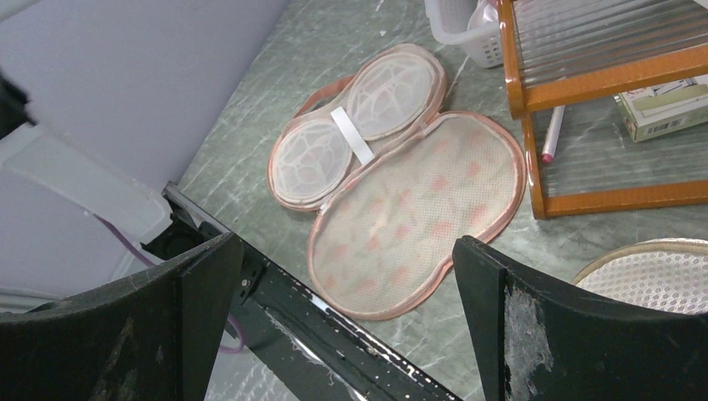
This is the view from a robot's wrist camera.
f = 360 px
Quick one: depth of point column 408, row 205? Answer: 482 millimetres.
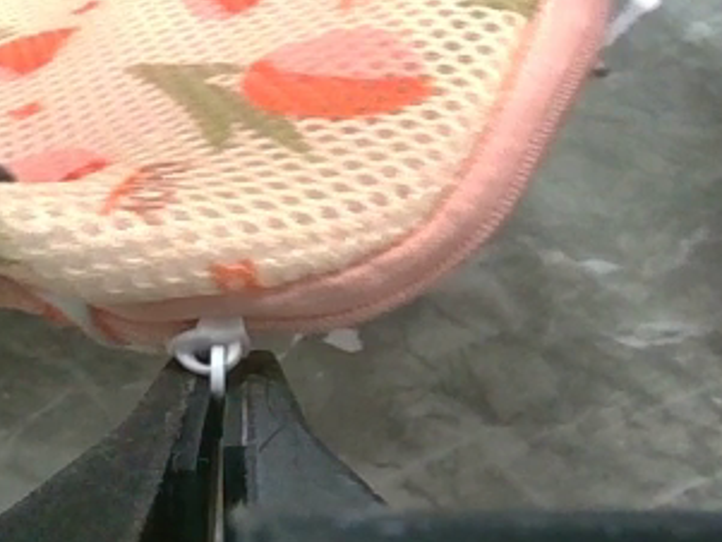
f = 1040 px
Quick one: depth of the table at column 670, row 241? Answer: 265 millimetres.
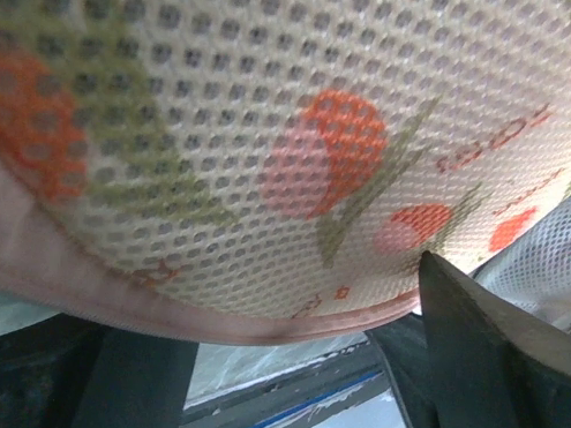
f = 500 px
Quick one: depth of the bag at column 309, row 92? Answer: 71 millimetres.
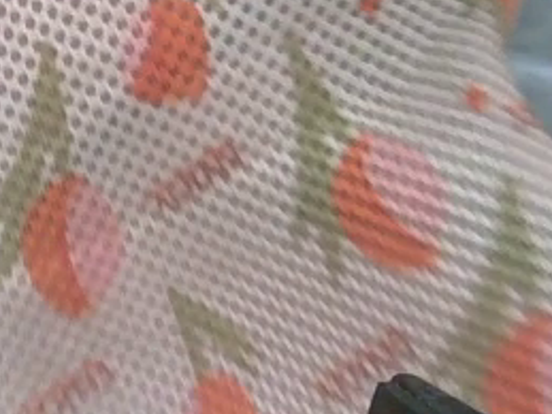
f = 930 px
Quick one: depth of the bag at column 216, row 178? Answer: 192 millimetres.
